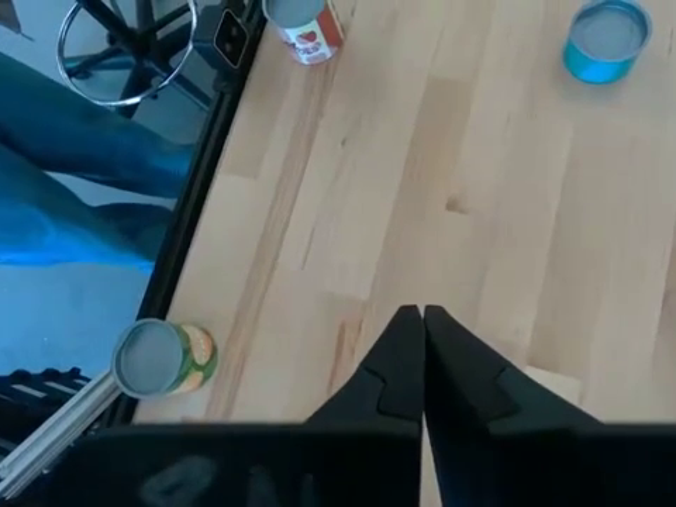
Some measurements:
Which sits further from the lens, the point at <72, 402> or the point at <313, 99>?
the point at <313, 99>
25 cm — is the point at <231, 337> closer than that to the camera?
no
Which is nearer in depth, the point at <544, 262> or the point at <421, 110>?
the point at <544, 262>
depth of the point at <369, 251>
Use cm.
41.6 cm
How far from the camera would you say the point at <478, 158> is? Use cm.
40.8 cm
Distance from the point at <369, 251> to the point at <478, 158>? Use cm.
13.1 cm
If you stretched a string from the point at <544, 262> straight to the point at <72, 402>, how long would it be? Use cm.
41.6 cm
